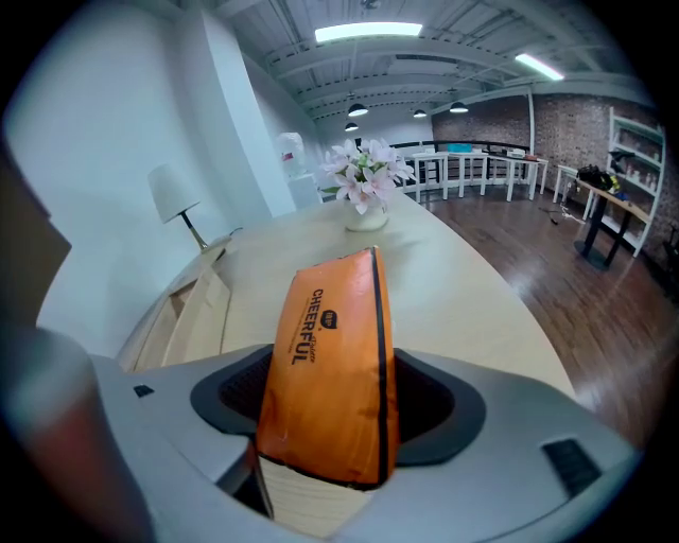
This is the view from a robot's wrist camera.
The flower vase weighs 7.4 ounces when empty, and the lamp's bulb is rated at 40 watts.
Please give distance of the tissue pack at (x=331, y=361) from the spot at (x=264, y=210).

1.186 m

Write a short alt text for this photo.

A gripper holds an orange soft pack over a light wooden table with a vase of flowers.

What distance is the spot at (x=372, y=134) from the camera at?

4.033 m

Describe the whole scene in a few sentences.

A grey gripper holds an orange pack marked CHEERFUL above a pale wooden table, with a vase of pale pink flowers and a white-shaded lamp further back. Beyond the table is a large room with a dark wood floor, white tables, shelves and a brick-patterned wall. Bright ceiling lights and hanging lamps are overhead.

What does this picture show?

It shows a wide-angle view of a gripper holding an orange pack at a table in a spacious indoor room.

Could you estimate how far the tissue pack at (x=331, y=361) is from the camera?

0.090 m

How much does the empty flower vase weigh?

The empty flower vase weighs 7.4 ounces.

